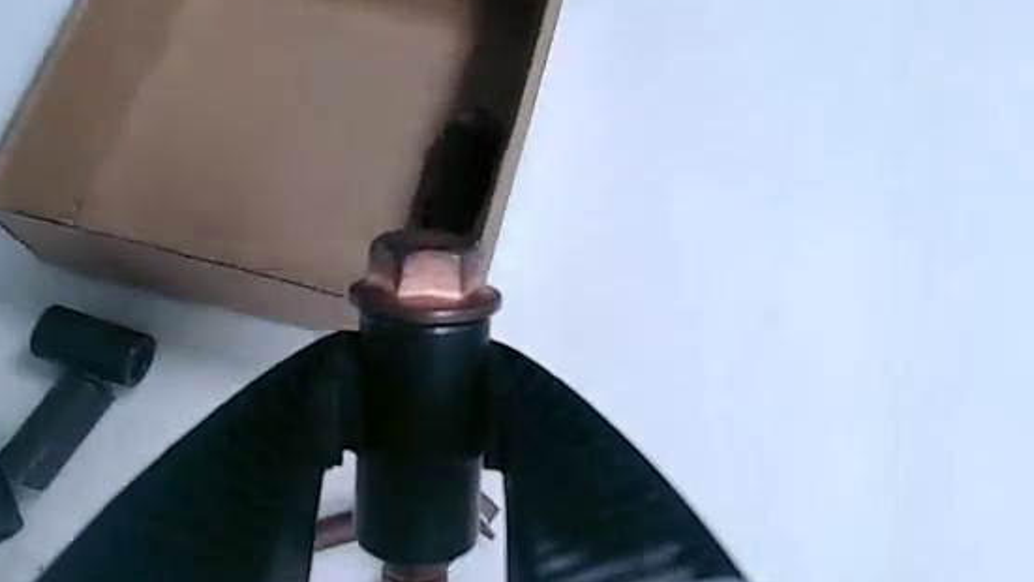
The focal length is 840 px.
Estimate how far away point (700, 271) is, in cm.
29.8
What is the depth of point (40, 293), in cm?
28.8
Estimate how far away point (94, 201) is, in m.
0.301
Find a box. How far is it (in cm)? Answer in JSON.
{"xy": [289, 38], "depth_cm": 33.3}
